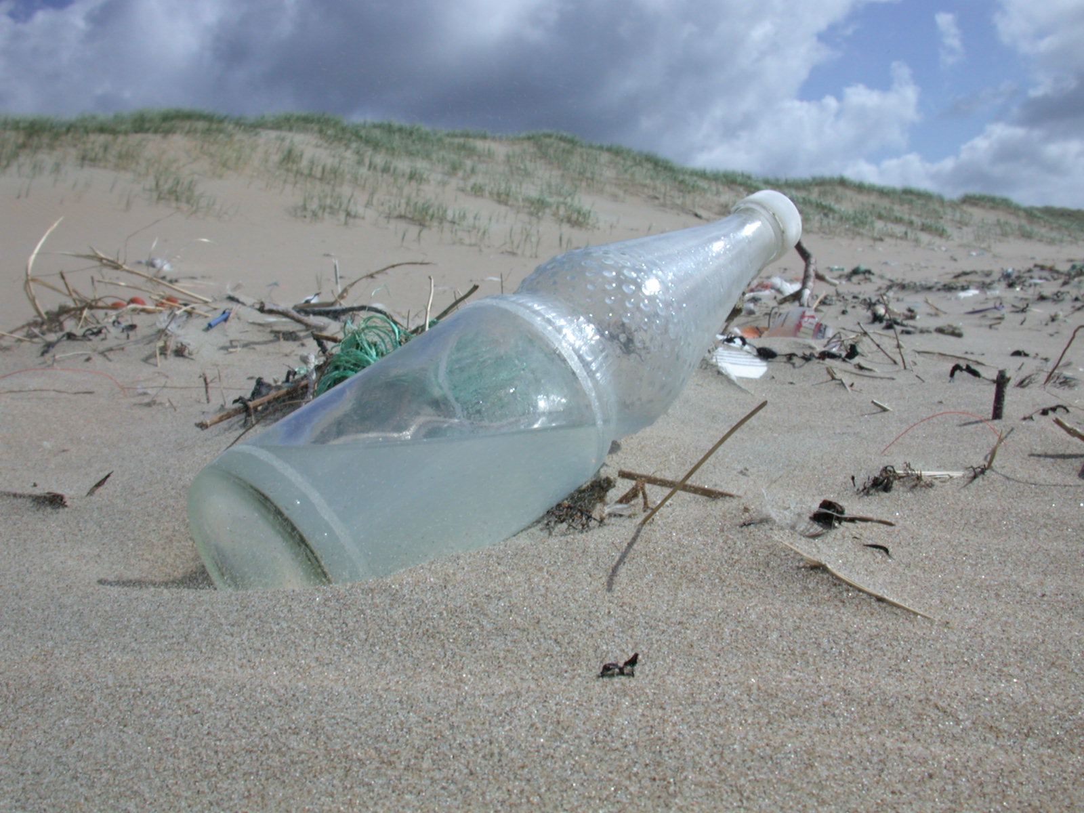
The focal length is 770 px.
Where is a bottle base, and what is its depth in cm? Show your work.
Position in the image: (247, 536)
Opposite edges: (191, 488), (312, 587)
Apparent size = sqrt((312 - 191)^2 + (587 - 488)^2) = 156 px
True size ≈ 6.1 cm
Distance = focal length * true size / apparent size = 770 * 6.1 / 156 = 30.1 cm
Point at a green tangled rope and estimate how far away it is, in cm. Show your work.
Position in the image: (362, 349)
Opposite edges: (317, 384), (397, 323)
Apparent size = sqrt((397 - 317)^2 + (384 - 323)^2) = 101 px
True size ≈ 6.5 cm
Distance = focal length * true size / apparent size = 770 * 6.5 / 101 = 49.6 cm
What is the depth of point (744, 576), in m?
0.306
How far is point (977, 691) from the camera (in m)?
0.246
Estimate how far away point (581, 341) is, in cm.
36.2
